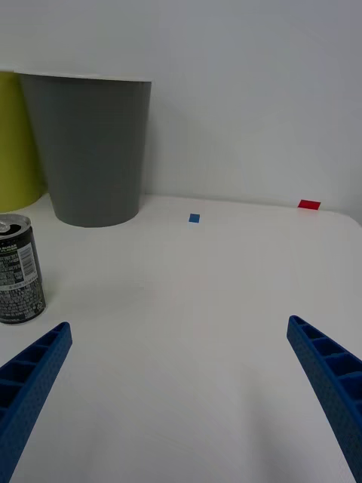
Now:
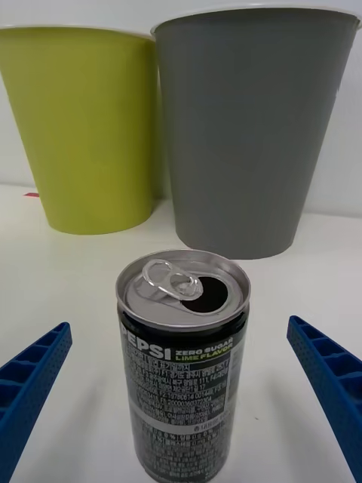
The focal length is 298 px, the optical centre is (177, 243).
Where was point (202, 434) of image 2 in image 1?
[14, 290]
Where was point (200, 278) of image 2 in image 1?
[10, 225]
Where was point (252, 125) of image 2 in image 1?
[84, 141]
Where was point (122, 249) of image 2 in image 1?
hidden
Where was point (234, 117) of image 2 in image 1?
[72, 136]
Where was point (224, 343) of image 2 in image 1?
[11, 246]
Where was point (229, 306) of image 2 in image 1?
[16, 233]
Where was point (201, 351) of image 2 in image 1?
[1, 248]
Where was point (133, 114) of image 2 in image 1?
[13, 126]
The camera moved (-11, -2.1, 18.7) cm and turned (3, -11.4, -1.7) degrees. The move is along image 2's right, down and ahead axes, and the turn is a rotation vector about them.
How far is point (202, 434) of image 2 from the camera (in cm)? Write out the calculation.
Same point in image 1: (14, 290)
Lens distortion: small
Without the rotation = (14, 290) rotated by (-3, 11.4, 1.7) degrees = (82, 298)
Disparity in y = 298 − 434 = -136 px
Pixels from centre = 298 − 243 = 55 px
Depth = (focal length × move down − pixels from centre × move ahead) / disparity = (298 × (-2.1) − 55 × 18.7) / (-136) = (-625.8 − 1028.5) / (-136) = -1654.3 / (-136) = 12.2 cm
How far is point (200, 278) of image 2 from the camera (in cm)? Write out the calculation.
Same point in image 1: (10, 225)
Lens distortion: small
Without the rotation = (10, 225) rotated by (-3, 11.4, 1.7) degrees = (82, 238)
Disparity in x = 82 − 200 = -118 px
Pixels from centre = 82 − 177 = -95 px
Depth = (focal length × move right − pixels from centre × move ahead) / disparity = (298 × (-11) − (-95) × 18.7) / (-118) = (-3278 − (-1776.5)) / (-118) = -1501.5 / (-118) = 12.7 cm
